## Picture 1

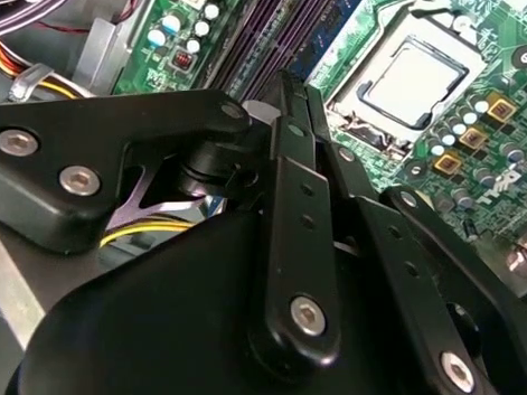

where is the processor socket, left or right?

right

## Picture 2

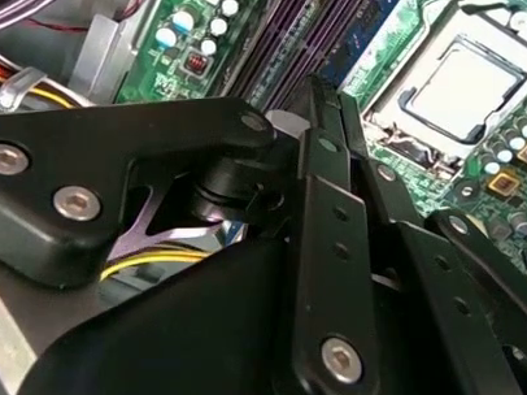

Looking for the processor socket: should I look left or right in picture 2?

right

